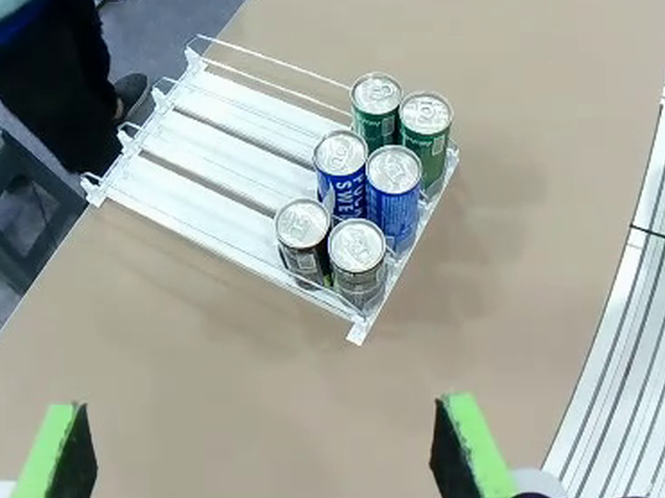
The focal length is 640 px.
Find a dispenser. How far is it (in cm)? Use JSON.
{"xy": [224, 133], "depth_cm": 79.6}
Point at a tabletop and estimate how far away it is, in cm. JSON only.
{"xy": [280, 384], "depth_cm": 64.4}
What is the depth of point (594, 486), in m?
0.65
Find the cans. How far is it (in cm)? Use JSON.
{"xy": [393, 190], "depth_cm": 56.9}
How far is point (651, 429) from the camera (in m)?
0.67
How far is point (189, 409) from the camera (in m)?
0.65
